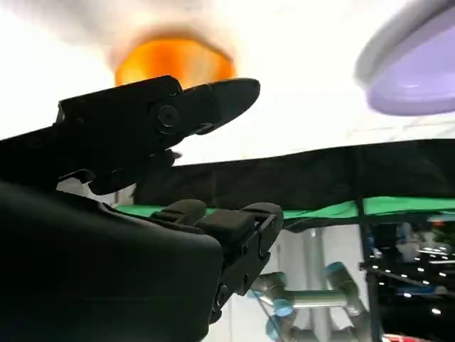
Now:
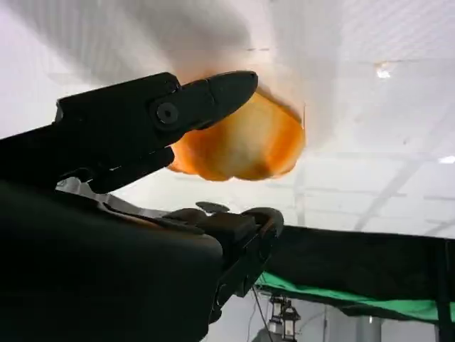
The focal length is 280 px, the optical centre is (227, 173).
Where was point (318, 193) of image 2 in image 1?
[254, 124]
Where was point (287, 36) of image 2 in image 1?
out of view
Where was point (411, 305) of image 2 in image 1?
[338, 208]
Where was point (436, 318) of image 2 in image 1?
[356, 215]
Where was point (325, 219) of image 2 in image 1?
[263, 148]
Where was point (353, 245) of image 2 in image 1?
[290, 171]
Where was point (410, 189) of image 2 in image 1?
[320, 107]
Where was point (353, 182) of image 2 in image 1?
[279, 109]
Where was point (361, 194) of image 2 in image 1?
[287, 118]
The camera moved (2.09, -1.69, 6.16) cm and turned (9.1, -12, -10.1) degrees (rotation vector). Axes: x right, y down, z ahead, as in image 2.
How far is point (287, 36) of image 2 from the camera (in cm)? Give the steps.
In image 1: out of view, so can't triangulate
Estimated depth ≈ 13.4 cm
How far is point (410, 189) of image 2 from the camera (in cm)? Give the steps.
In image 1: (320, 107)
Lens distortion: small
With the camera's turn undone = (320, 107) rotated by (-9.1, 12, 10.1) degrees = (395, 172)
Parallax in y = 172 - 189 = -17 px
Pixels from centre = 172 - 173 = -1 px
Depth = (focal length · move down - pixels from centre · move ahead) / parallax = (280 · (-1.69) - (-1) · 6.16) / (-17) = (-473.2 - (-6.16)) / (-17) = -467.04 / (-17) = 27.5 cm
